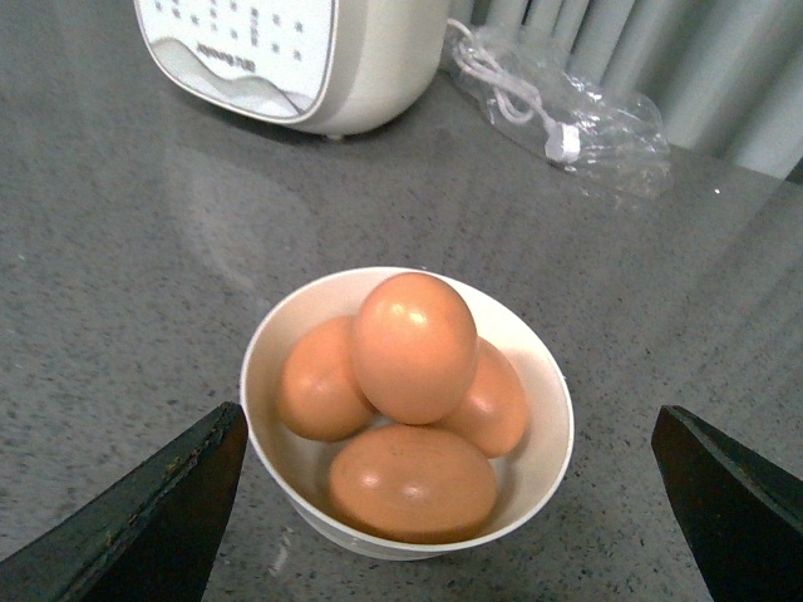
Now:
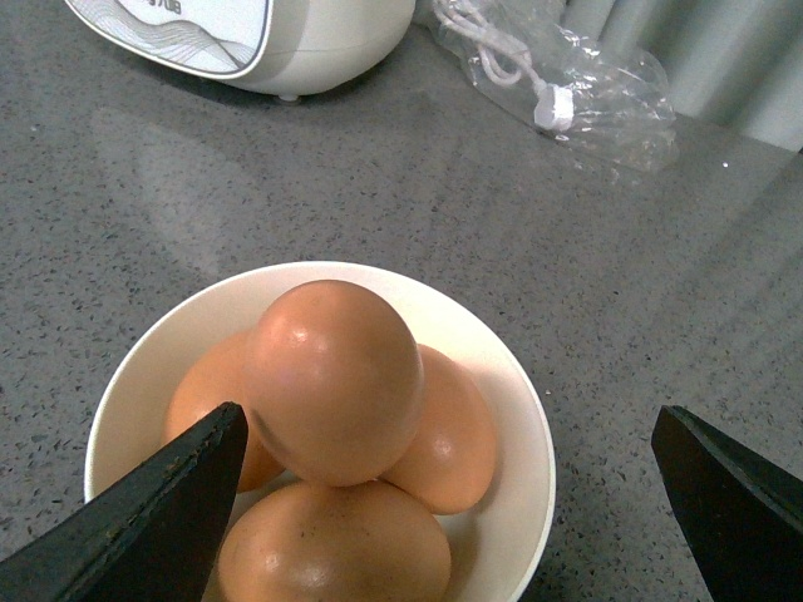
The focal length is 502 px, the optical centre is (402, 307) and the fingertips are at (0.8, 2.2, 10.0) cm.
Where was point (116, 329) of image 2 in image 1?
[218, 323]
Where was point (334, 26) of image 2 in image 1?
[378, 78]
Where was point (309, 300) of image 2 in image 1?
[403, 286]
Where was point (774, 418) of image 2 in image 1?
[756, 401]
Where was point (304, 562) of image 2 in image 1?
[396, 472]
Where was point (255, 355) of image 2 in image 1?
[363, 326]
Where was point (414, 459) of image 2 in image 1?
[468, 414]
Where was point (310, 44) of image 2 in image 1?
[358, 93]
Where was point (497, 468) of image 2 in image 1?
[528, 425]
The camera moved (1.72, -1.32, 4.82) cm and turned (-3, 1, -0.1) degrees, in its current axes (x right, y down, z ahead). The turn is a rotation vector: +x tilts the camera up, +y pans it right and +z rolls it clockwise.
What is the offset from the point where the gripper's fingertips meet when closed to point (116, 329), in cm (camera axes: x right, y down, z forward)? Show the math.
Same point in image 1: (218, 323)
Lens distortion: small
Without the rotation = (218, 323) rotated by (3, -1, 0.1) degrees = (208, 296)
Disparity in x = 208 - 116 = 92 px
Pixels from centre = 208 - 402 = -194 px
Depth = (focal length * move right - pixels from centre * move ahead) / disparity = (502 * 1.72 - (-194) * 4.82) / 92 = (863.44 - (-935.08)) / 92 = 1798.52 / 92 = 19.5 cm
Right of the camera = (x - centre x) * depth / focal length = (116 - 402) * 19.5 / 502 = -11.1 cm
Down from the camera = (y - centre y) * depth / focal length = (329 - 307) * 19.5 / 502 = 0.9 cm
Offset = (right, down, depth) - fingertips = (-11.1, 0.9, 19.5) - (0.8, 2.2, 10.0) = (-11.9, -1.3, 9.5) cm
Between the fingers? no
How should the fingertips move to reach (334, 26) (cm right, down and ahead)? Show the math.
Same point in image 1: (378, 78)
Lens distortion: small
Without the rotation = (378, 78) rotated by (3, -1, 0.1) degrees = (369, 45)
Disparity in x = 369 - 334 = 35 px
Pixels from centre = 369 - 402 = -33 px
Depth = (focal length * move right - pixels from centre * move ahead) / disparity = (502 * 1.72 - (-33) * 4.82) / 35 = (863.44 - (-159.06)) / 35 = 1022.5 / 35 = 29.2 cm
Right of the camera ≈ -4.0 cm
Down from the camera ≈ -16.6 cm
Offset = (right, down, depth) - fingertips = (-4.0, -16.6, 29.2) - (0.8, 2.2, 10.0) = (-4.8, -18.8, 19.2) cm
Between the fingers? no
